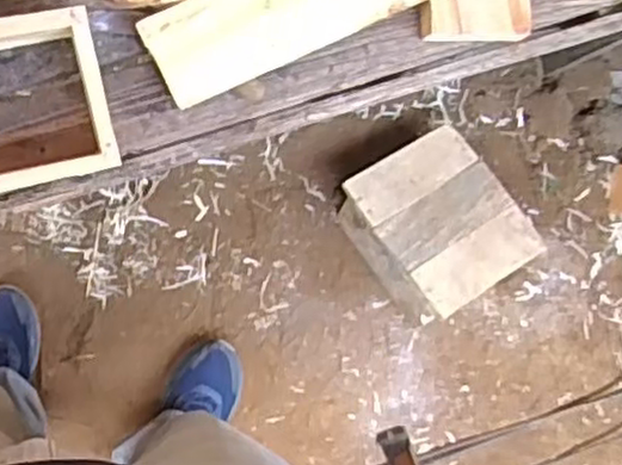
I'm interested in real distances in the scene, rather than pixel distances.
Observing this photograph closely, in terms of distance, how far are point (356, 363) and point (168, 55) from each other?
29.80 inches

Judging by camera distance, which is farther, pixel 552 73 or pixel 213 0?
pixel 552 73

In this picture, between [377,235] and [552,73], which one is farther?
[552,73]

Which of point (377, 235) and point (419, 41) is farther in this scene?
point (377, 235)

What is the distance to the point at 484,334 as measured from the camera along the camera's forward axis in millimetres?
1452

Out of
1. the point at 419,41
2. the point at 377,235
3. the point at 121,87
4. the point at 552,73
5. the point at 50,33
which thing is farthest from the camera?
the point at 552,73

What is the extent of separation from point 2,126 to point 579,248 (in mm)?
1103

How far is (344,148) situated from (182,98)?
0.700 metres

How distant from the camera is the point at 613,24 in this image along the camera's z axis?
3.205ft

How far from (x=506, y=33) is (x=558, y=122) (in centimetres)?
73.5

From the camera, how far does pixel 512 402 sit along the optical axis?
1.489m

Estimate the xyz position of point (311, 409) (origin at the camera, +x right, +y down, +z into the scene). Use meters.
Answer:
(-0.003, 0.289, 1.396)

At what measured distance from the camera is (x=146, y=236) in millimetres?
1384

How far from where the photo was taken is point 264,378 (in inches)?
54.32

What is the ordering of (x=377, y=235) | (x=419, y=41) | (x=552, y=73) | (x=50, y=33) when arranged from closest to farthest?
1. (x=50, y=33)
2. (x=419, y=41)
3. (x=377, y=235)
4. (x=552, y=73)

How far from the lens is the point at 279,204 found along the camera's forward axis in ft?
4.712

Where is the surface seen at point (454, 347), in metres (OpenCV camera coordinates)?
(0.238, 0.191, 1.442)

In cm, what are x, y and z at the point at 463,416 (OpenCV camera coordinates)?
(25.7, 31.2, 147.3)

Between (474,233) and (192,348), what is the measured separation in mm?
492

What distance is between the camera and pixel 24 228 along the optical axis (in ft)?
4.370

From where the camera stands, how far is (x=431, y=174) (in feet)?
4.582

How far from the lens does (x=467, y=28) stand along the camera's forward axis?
882 mm

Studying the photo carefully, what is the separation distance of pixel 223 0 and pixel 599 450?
1.173 m
